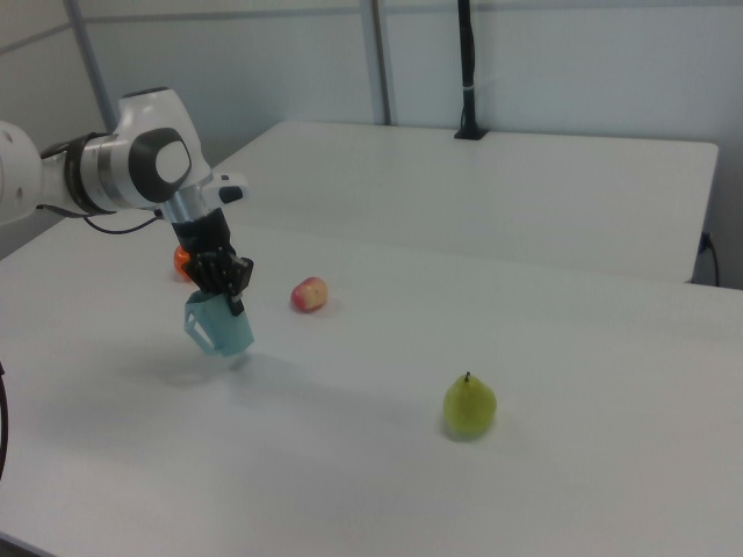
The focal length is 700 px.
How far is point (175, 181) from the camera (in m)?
0.905
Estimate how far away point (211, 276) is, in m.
1.076
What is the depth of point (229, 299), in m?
1.089
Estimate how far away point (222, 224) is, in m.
1.032
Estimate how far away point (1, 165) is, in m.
0.654
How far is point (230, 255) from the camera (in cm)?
104.4
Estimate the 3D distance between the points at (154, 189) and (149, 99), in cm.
12.7
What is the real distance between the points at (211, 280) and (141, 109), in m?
0.282
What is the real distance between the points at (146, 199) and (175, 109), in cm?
14.0
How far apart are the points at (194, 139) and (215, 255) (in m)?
0.175
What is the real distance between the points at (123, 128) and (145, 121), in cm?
2.9
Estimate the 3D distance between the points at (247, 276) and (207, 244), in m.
0.083
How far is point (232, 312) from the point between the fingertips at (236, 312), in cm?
0.5
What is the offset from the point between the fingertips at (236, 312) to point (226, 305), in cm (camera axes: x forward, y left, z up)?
-1.3, 1.2, 1.2
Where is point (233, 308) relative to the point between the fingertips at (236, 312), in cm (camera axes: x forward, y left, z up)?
-2.0, 0.0, 0.8
